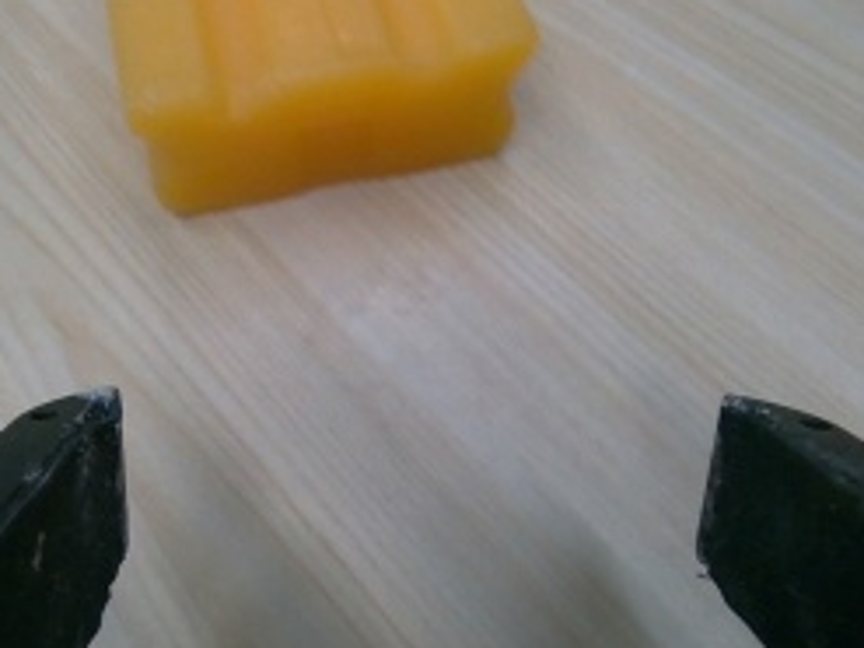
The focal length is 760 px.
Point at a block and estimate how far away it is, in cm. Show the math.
Position in the image: (320, 68)
Edge pixels: (124, 84), (508, 84)
Apparent span = 508 - 124 = 384 px
Real span ≈ 6.6 cm
Distance = focal length * real span / apparent span = 760 * 6.6 / 384 = 13.1 cm
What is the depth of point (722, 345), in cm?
13.7
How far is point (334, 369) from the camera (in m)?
0.14
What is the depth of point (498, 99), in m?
0.14
